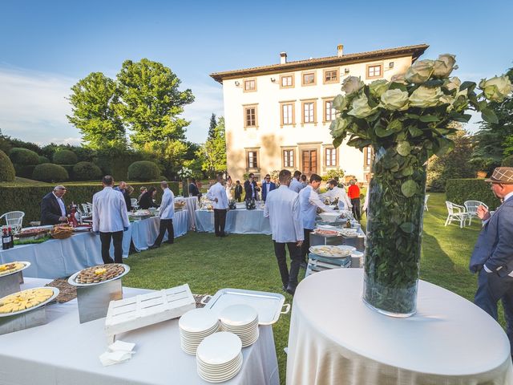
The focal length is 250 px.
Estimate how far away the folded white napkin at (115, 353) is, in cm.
145.3
